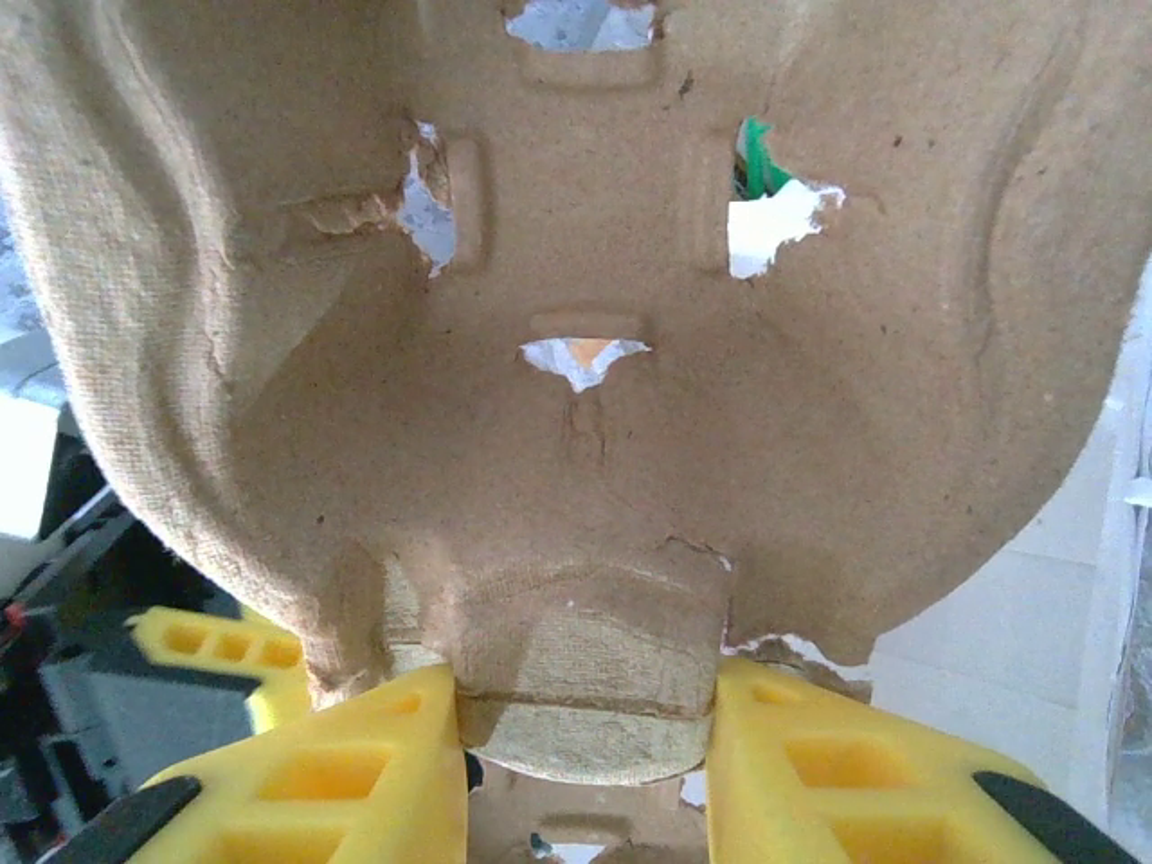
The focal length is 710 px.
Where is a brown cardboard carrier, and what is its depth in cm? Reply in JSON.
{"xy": [326, 422], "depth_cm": 9.0}
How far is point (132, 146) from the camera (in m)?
0.064
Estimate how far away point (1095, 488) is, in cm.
35.0
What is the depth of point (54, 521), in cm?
18.5
